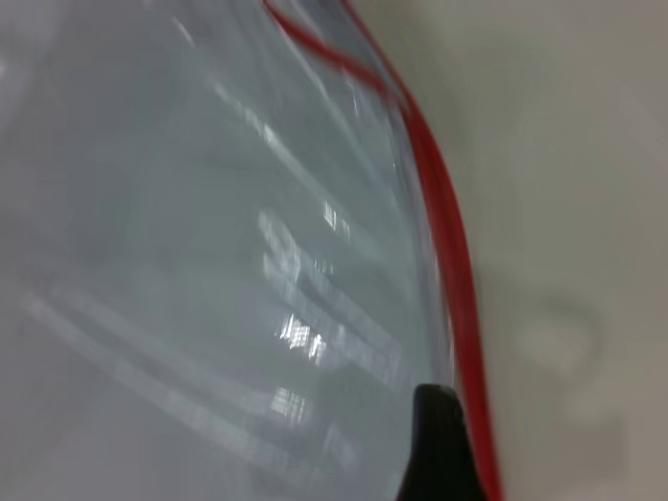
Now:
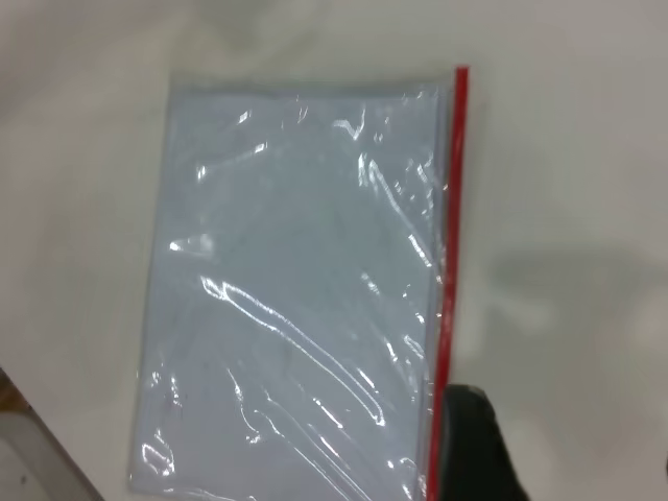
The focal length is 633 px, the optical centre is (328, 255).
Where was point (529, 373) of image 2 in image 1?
[541, 337]
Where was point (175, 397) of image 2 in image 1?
out of view
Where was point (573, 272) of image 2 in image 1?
[607, 186]
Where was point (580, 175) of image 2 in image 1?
[619, 43]
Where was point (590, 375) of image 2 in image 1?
[627, 340]
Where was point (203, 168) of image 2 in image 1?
out of view
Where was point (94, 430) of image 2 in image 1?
out of view
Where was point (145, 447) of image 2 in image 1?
out of view
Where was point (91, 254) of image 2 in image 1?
out of view
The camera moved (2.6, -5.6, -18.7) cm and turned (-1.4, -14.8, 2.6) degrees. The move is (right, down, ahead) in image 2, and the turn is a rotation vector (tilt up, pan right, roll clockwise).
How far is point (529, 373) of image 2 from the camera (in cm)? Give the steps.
Match in image 1: (541, 337)
Lens distortion: small
Without the rotation = (541, 337) rotated by (1.4, 14.8, -2.6) degrees = (748, 316)
Shift in x = 748 − 529 = 219 px
Pixels from centre = 748 − 328 = 420 px
Depth = (focal length × move right − pixels from centre × move ahead) / shift = (633 × 2.6 − 420 × (-18.7)) / 219 = (1645.8 − (-7854)) / 219 = 9499.8 / 219 = 43.4 cm
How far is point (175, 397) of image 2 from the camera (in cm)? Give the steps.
Match in image 1: out of view, so can't triangulate
Depth by eye ≈ 48.3 cm
